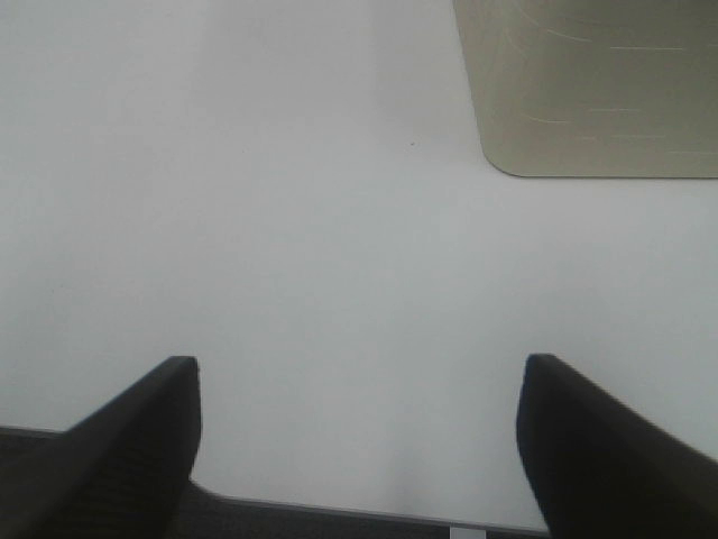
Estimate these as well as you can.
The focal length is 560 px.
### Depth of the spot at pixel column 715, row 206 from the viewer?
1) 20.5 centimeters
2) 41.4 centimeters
2

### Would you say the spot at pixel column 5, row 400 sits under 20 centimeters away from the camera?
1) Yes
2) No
2

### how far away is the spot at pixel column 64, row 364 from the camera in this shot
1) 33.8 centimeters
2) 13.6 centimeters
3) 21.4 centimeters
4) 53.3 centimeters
1

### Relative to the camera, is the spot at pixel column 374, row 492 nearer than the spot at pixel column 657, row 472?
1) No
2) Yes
1

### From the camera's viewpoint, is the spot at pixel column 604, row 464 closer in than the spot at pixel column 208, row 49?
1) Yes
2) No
1

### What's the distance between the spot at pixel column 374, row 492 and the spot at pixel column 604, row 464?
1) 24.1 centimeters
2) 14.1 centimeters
1

